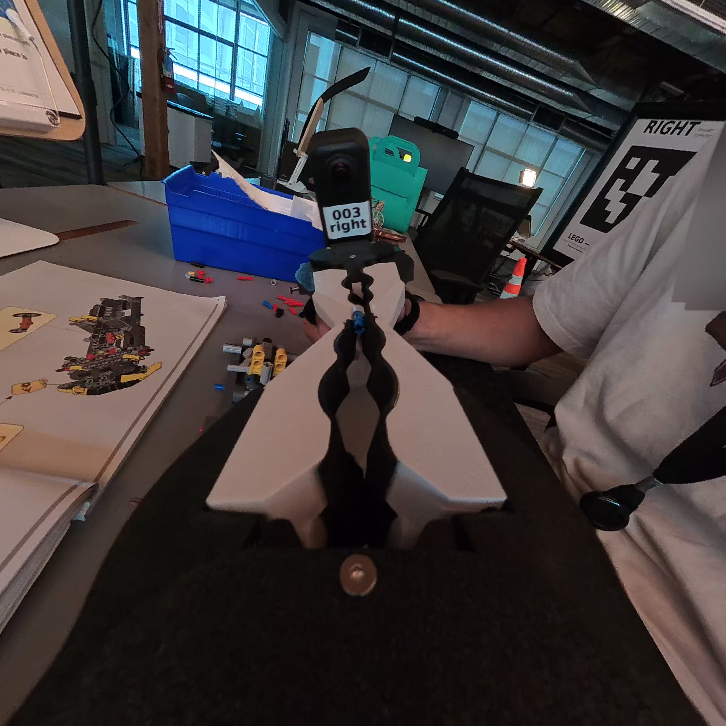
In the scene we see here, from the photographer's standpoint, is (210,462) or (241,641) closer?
(241,641)

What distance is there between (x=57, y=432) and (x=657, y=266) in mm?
506

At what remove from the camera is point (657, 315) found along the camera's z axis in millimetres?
276

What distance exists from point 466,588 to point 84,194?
0.798m

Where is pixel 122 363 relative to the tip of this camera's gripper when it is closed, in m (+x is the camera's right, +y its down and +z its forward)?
(-0.198, 0.015, 0.098)

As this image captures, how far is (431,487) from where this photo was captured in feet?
0.219

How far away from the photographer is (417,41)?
4.680 m

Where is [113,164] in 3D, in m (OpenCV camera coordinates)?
(-2.852, -2.268, 3.484)

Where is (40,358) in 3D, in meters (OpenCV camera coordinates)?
(-0.243, -0.003, 0.230)

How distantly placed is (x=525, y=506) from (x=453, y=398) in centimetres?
3.5

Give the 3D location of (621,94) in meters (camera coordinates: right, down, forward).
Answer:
(3.480, -3.618, 4.108)

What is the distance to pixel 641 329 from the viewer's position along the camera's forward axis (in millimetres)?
286

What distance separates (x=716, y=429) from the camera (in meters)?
0.209

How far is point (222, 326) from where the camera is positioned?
34.4 cm

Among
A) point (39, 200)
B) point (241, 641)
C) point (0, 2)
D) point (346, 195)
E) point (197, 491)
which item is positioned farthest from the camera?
point (39, 200)

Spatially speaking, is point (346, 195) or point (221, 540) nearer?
point (221, 540)

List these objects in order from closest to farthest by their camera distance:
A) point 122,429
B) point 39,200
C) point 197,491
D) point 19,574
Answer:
point 197,491 < point 19,574 < point 122,429 < point 39,200

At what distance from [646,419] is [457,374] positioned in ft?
0.555

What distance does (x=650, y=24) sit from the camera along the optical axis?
2664mm

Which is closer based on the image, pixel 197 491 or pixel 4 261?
pixel 197 491

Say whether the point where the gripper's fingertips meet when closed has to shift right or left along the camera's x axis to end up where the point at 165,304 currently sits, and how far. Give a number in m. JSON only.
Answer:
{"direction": "left", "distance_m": 0.221}

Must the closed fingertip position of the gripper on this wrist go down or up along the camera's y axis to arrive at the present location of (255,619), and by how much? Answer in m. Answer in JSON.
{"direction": "down", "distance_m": 0.052}

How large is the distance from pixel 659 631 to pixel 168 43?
7.967 m

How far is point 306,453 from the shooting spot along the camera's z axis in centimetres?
7.5

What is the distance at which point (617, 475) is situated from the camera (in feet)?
0.934

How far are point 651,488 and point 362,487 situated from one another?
0.762ft

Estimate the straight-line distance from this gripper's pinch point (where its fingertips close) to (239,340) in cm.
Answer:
22.4
